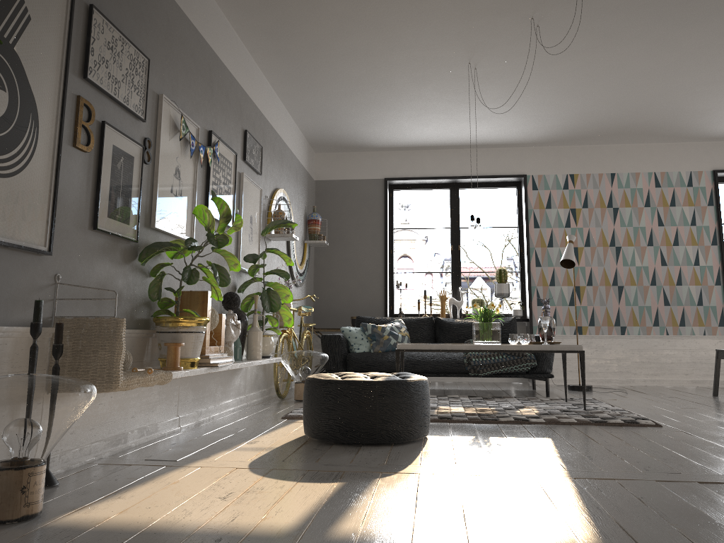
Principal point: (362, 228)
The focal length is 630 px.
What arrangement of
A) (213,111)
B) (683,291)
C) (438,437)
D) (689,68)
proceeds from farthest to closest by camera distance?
(683,291) → (689,68) → (213,111) → (438,437)

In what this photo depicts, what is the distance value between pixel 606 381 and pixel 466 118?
11.7 feet

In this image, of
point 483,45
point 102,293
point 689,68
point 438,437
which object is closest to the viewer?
point 102,293

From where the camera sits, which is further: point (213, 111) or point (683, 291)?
point (683, 291)

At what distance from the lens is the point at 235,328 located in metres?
4.34

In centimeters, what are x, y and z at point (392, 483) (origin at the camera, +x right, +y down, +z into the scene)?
(12, 99, 244)

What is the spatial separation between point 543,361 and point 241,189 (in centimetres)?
332

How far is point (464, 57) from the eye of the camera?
553 centimetres

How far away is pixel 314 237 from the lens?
25.2ft

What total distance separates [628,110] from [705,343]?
118 inches

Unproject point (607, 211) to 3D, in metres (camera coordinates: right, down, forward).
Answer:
(3.09, -0.21, 7.87)

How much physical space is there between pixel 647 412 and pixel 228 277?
3413 millimetres

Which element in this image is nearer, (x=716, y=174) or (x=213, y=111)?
(x=213, y=111)

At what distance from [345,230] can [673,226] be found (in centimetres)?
410

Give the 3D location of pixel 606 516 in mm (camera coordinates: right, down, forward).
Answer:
(787, 924, 2010)

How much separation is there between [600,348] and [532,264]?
1284 millimetres

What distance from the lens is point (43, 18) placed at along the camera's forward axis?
2.53 metres

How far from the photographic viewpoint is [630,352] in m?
7.54

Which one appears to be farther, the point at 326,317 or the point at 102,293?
the point at 326,317

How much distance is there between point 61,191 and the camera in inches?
106

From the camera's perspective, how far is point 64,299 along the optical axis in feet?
8.57

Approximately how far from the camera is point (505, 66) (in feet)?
18.7

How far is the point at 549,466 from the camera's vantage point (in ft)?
9.09
